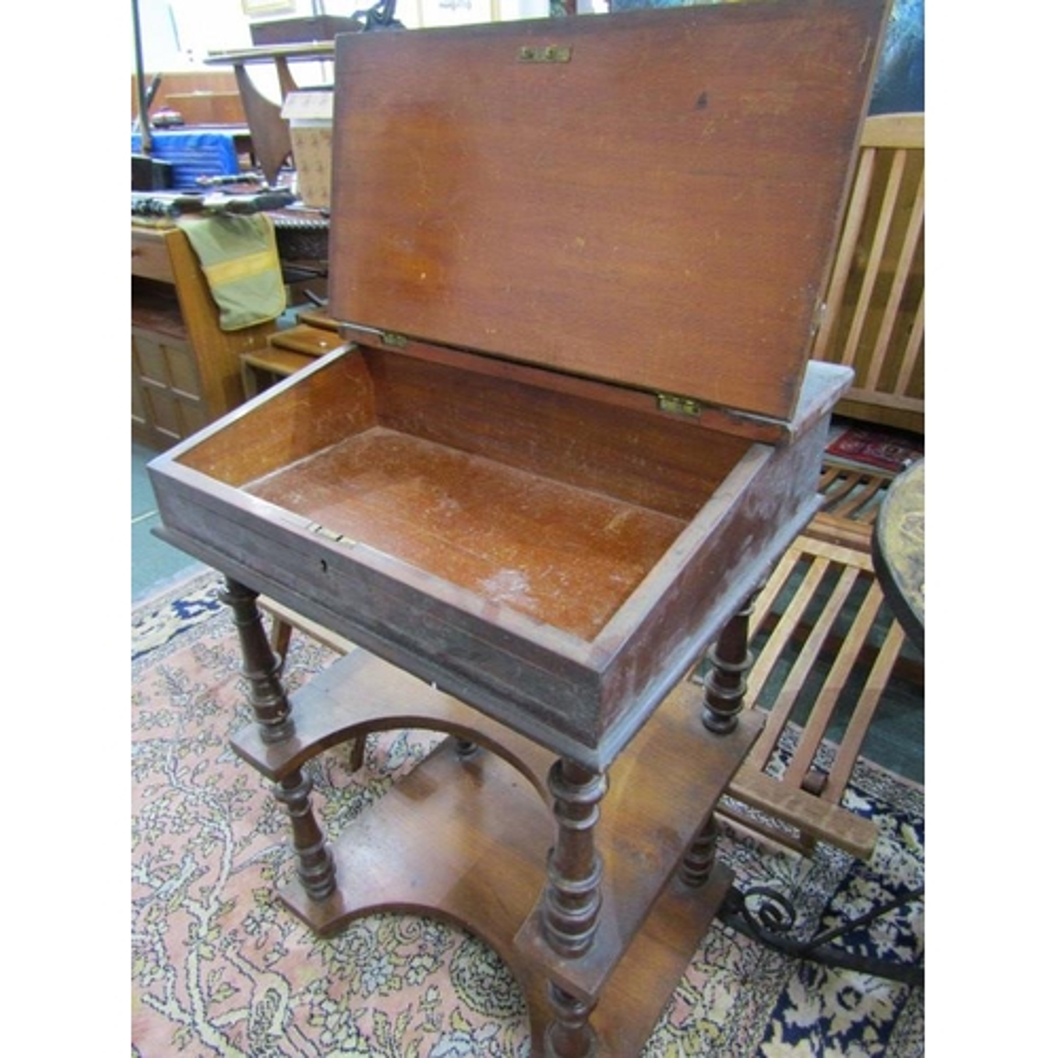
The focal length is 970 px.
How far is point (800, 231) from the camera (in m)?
1.026
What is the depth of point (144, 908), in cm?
155.3
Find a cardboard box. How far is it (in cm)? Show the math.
Position in the image: (312, 142)
Opposite edges: (307, 92), (318, 208)
Span in the image = sqrt((318 - 307)**2 + (208 - 92)**2) = 117 px
Real span ~ 27.9 cm
Distance = focal length * real span / span in the image = 970 * 27.9 / 117 = 231.3 cm
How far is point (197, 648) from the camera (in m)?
2.043
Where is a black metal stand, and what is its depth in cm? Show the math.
Position in the image: (781, 921)
Opposite edges: (722, 906), (923, 963)
Span in the image = sqrt((923 - 722)**2 + (963 - 906)**2) = 209 px
Real span ~ 32.2 cm
Distance = focal length * real span / span in the image = 970 * 32.2 / 209 = 149.4 cm
